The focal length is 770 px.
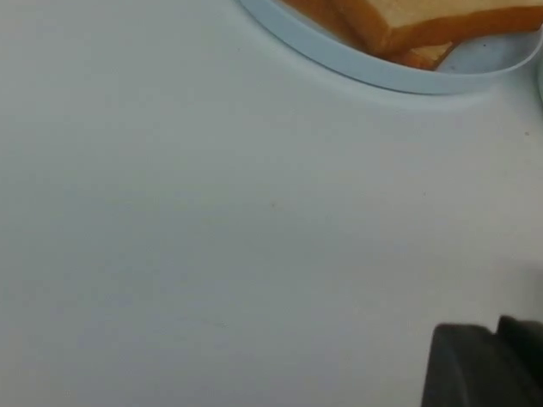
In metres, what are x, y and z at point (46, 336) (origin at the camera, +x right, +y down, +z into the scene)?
(-0.067, 0.040, 0.227)

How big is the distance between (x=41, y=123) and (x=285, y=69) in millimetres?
123

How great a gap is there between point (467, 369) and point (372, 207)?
0.212 metres

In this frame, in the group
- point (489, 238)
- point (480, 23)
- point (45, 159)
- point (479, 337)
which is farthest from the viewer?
point (480, 23)

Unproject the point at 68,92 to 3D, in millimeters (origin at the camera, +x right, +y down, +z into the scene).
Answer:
(-80, -44, 298)

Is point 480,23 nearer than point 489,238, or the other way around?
point 489,238

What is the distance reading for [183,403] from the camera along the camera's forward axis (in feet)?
0.751

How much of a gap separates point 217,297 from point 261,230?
0.122 ft

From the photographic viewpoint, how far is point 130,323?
24.0 centimetres

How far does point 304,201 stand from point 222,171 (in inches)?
1.33

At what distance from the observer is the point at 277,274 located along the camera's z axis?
0.902ft

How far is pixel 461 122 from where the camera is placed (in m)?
0.377

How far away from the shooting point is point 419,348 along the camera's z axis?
0.905 ft

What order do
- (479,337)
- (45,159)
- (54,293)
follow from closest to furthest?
1. (479,337)
2. (54,293)
3. (45,159)

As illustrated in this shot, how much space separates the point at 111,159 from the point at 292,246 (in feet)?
0.243

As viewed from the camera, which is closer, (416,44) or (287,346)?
(287,346)

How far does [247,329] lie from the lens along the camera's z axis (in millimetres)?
255

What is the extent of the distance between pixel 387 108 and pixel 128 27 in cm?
12.4

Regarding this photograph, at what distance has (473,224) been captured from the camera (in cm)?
33.0

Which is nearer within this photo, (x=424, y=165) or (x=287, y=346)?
(x=287, y=346)

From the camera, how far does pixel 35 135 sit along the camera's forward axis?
0.912 feet

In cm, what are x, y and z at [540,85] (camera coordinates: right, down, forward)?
(13.5, -6.0, 40.9)

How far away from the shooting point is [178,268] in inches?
10.27
